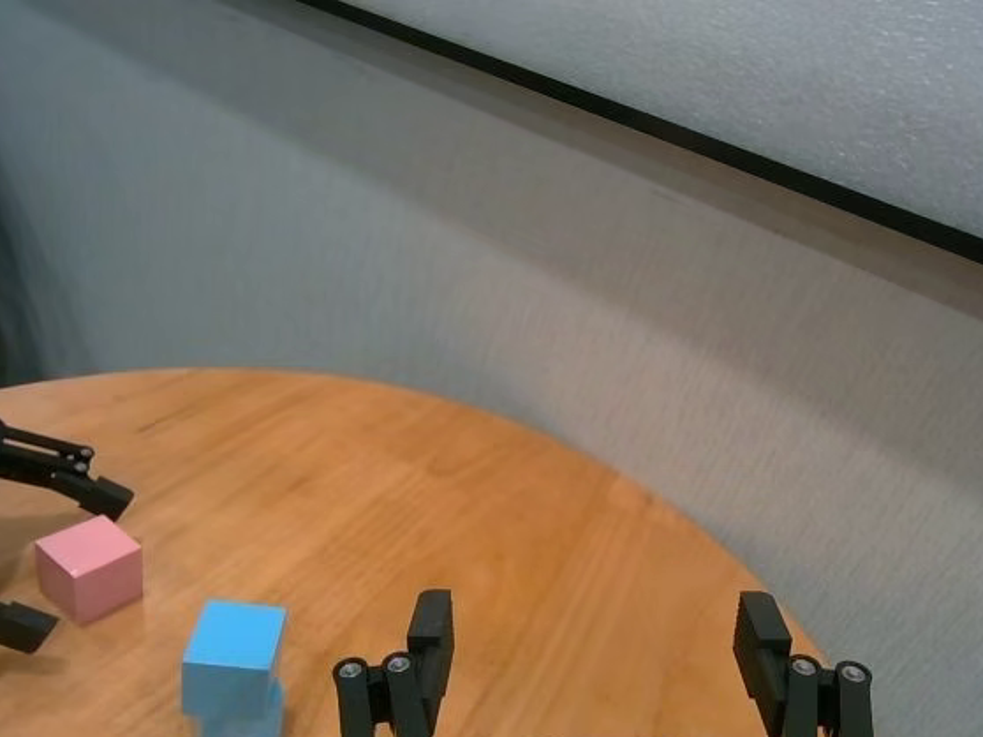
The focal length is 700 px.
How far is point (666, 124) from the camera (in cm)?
42.3
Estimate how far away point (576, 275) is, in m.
0.522
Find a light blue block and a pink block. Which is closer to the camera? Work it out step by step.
Light blue block: pixel (229, 656), depth ≈ 24.8 cm
Pink block: pixel (88, 565), depth ≈ 29.9 cm
Comparison: 24.8 < 29.9
Closer to the camera: light blue block
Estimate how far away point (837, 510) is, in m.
0.457
